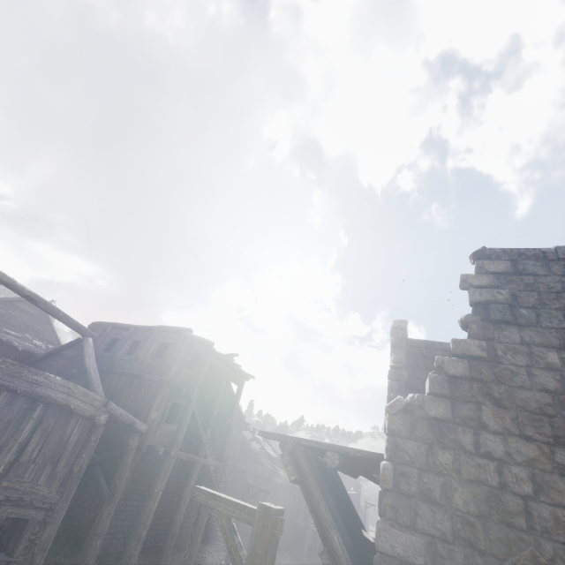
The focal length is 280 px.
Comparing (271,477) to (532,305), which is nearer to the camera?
(532,305)

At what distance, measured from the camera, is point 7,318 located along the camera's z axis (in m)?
22.8

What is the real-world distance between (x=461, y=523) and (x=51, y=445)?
11765 millimetres

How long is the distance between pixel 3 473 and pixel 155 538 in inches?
458

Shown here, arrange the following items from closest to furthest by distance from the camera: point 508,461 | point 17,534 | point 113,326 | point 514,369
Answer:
1. point 508,461
2. point 514,369
3. point 17,534
4. point 113,326

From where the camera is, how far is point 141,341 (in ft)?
54.8

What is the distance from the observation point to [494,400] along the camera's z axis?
501 cm

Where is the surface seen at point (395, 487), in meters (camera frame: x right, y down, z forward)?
(1.88, 3.43, 4.72)

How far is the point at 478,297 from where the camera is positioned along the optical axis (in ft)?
19.9

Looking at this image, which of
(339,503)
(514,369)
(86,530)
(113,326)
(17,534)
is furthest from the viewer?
(113,326)

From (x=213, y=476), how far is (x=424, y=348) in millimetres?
14527

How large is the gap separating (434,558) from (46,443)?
37.1ft

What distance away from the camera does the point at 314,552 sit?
25.2 m

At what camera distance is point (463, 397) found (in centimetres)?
517

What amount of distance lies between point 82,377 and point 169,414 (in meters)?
5.11

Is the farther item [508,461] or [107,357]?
[107,357]

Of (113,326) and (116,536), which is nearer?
(116,536)

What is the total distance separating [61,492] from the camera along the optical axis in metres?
9.56

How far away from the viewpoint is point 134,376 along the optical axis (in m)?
15.1

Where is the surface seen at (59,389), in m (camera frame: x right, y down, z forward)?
(-7.69, 3.70, 9.75)

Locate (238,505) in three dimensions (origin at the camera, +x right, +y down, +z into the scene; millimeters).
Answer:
(-633, 3227, 4090)

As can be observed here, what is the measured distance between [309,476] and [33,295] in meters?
14.4

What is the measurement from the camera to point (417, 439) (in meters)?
5.02
